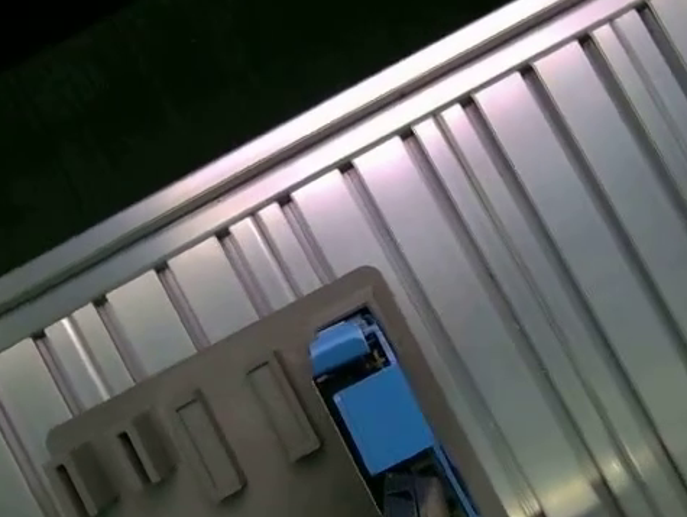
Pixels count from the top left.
how far away is the point at 329,6 from the camera in this shot
Report lengths in cm.
Depth: 114.5 centimeters.
How far is the point at 313,126 from the point at 329,6 in cm?
About 92.3 centimeters.
Let me know the depth of the point at 101,490. Report lengths in cm.
The camera is 30.6 centimeters from the point at 101,490.
Could you estimate how far the point at 381,262 is from the camera in cm?
32.4 centimeters.
If I'm looking through this camera, how far away is the point at 245,299 in cm?
Depth: 32.6 centimeters.
Camera distance of the point at 313,126 in cm?
Its depth is about 32.8 centimeters.
Along the viewing direction, how far away is the point at 431,122 in cm?
It's 32.7 centimeters away.
What's the 3D distance the point at 284,193 to the point at 101,490 in cm?
I'd say 18.6 centimeters.
